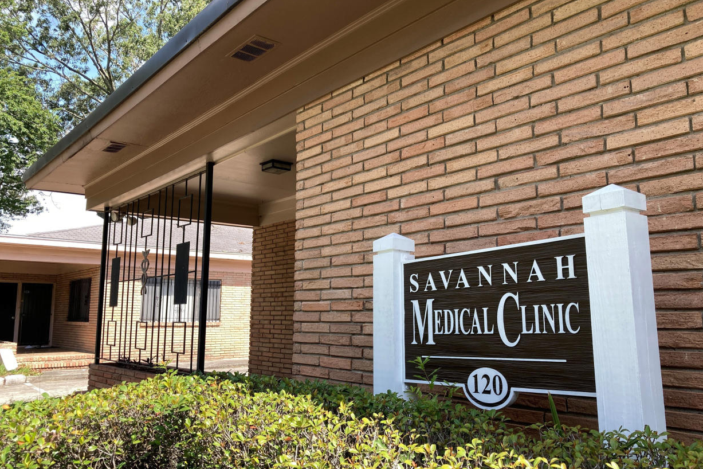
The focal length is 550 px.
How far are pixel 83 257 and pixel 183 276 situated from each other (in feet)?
35.1

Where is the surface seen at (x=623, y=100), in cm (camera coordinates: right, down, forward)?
(129, -64, 258)

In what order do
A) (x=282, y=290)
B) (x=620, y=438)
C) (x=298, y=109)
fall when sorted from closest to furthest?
(x=620, y=438) < (x=298, y=109) < (x=282, y=290)

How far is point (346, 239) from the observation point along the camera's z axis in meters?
4.00

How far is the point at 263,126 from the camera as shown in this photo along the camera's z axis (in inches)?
200

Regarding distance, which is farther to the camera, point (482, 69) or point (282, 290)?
point (282, 290)

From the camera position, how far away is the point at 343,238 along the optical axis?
4023 mm

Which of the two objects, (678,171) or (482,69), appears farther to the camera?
(482,69)

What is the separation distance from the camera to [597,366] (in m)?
2.06

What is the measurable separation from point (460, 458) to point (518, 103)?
1954mm

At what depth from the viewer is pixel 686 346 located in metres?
2.29

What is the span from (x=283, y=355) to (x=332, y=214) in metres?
5.50

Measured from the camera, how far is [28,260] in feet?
47.4

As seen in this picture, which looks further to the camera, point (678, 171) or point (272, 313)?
point (272, 313)

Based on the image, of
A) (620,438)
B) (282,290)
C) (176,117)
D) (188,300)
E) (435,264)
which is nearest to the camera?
(620,438)

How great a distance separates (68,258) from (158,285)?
2.57m

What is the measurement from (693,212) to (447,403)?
1.33m

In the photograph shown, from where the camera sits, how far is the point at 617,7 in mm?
2656

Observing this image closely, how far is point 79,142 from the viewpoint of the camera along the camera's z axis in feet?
21.8

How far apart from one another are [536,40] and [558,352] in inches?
67.4

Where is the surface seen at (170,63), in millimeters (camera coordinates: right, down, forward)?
(-1548, -1463, 4662)

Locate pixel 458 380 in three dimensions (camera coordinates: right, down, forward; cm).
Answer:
(51, 70, 262)

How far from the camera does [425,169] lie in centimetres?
347
